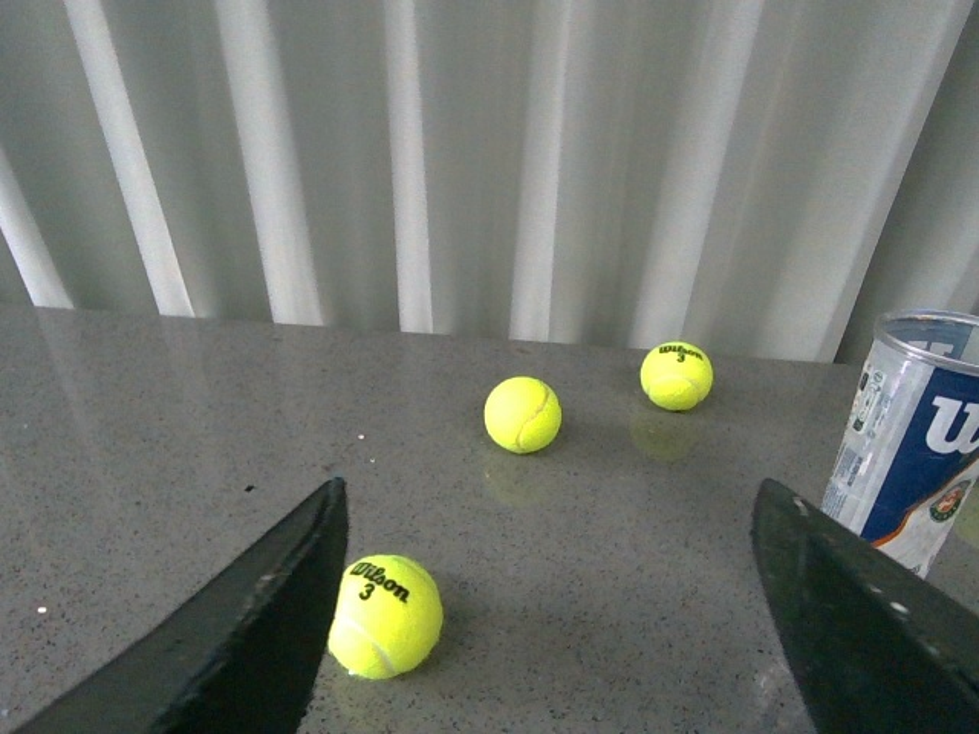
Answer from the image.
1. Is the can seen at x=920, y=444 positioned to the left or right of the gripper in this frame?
right
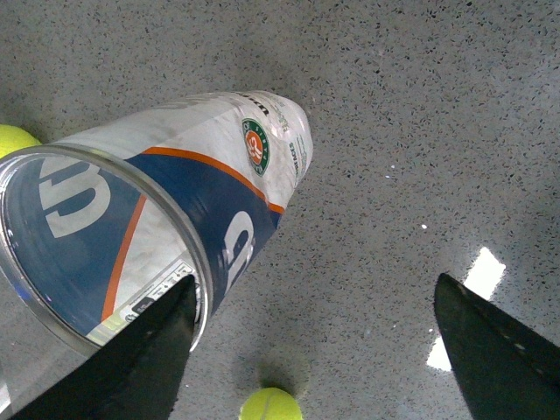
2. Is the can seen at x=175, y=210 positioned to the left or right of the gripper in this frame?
left
